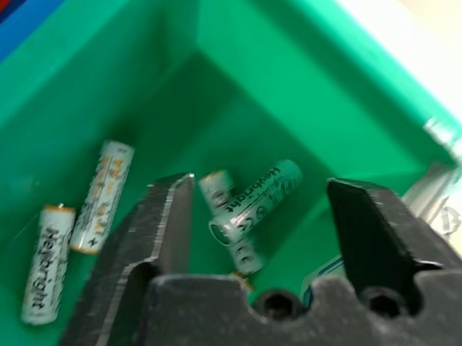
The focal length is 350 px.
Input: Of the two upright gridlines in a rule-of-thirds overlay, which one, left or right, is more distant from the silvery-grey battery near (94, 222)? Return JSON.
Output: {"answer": "right"}
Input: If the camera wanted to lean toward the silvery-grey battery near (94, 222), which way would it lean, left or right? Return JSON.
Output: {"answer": "left"}
